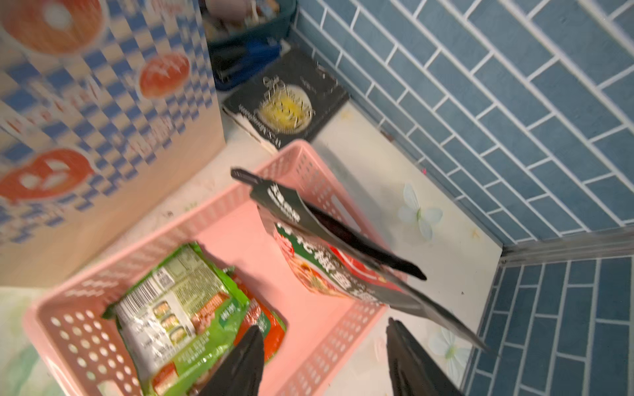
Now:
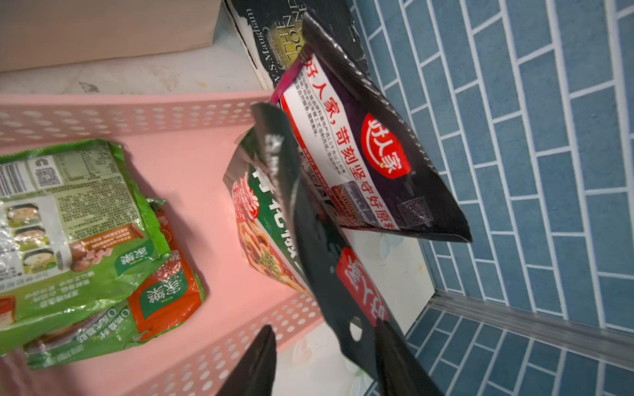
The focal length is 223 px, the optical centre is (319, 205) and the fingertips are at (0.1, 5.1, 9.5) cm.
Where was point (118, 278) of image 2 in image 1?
[223, 330]
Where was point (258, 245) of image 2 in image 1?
[304, 273]
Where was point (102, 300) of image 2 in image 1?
[219, 347]
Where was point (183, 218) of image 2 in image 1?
[250, 274]
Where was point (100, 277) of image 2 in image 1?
[213, 333]
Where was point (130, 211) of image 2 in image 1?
[215, 283]
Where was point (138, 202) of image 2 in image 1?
[218, 274]
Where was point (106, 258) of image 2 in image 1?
[212, 319]
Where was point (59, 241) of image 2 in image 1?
[183, 318]
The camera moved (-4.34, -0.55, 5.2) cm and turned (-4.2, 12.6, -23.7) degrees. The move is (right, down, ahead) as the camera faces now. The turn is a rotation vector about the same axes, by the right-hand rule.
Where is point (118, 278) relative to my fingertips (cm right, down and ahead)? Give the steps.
Same point in image 1: (223, 330)
Lens distortion: small, but non-square pixels can throw off triangulation
Depth by eye ≈ 19.9 cm
Right of the camera ≈ -18.1 cm
Down from the camera ≈ 6.1 cm
From the fingertips = (right, down, depth) − fingertips = (-18.1, 6.1, 19.9) − (0.1, 5.1, 9.5) = (-18.2, 1.0, 10.4) cm
Between the fingers? no
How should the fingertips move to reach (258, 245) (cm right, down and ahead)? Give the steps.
Same point in image 1: (304, 273)
Lens distortion: small, but non-square pixels can throw off triangulation
Depth by eye ≈ 19.9 cm
Right of the camera ≈ -5.5 cm
Down from the camera ≈ 3.4 cm
From the fingertips = (right, down, depth) − fingertips = (-5.5, 3.4, 19.9) − (0.1, 5.1, 9.5) = (-5.6, -1.7, 10.4) cm
Between the fingers? no
